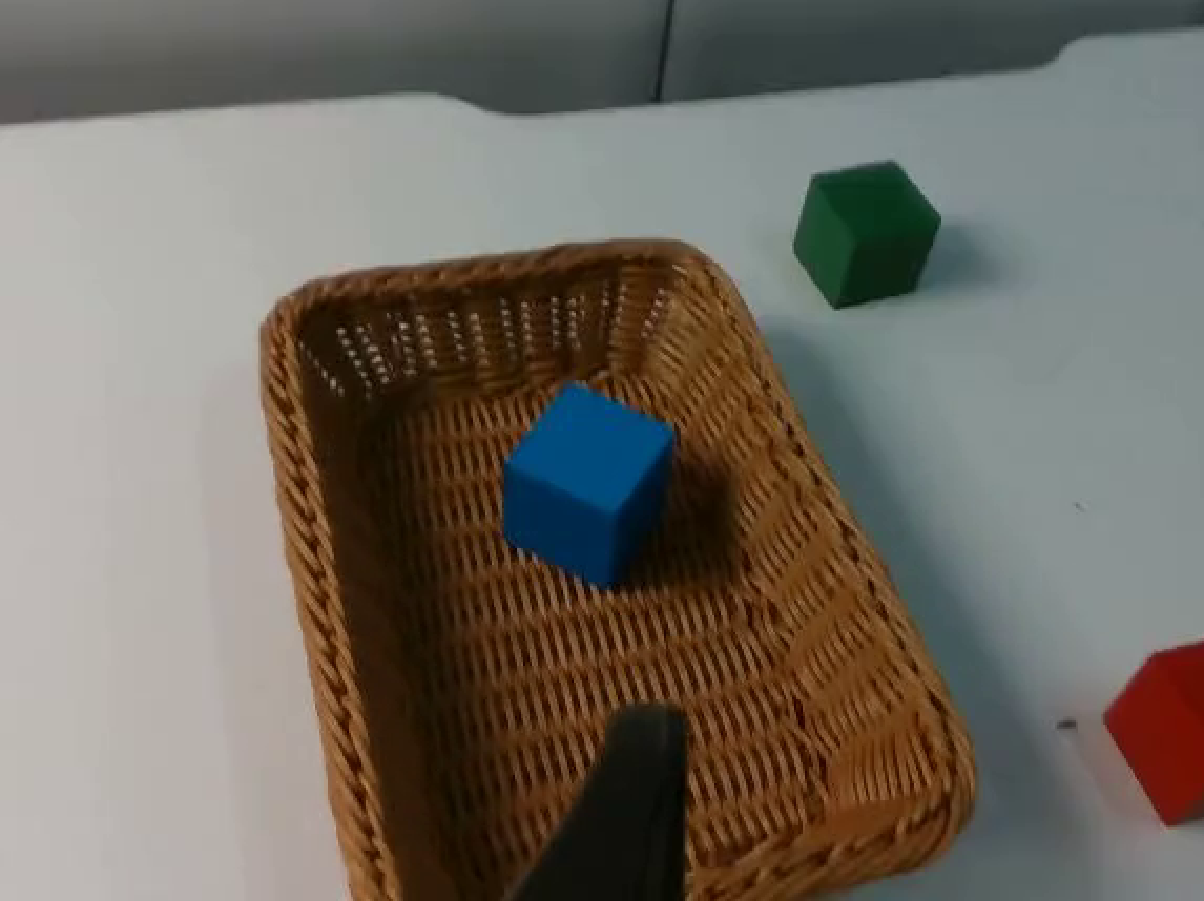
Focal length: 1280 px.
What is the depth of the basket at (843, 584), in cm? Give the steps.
Real size ≈ 20.0 cm
Opposite edges: (303, 634), (862, 535)
Size in pixels = √((862 − 303)² + (634 − 535)²) = 568 px
Depth = focal length × real size ÷ size in pixels = 1280 × 20.0 ÷ 568 = 45.1 cm
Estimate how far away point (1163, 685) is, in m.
0.47
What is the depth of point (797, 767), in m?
0.47
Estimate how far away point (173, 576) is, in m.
0.51
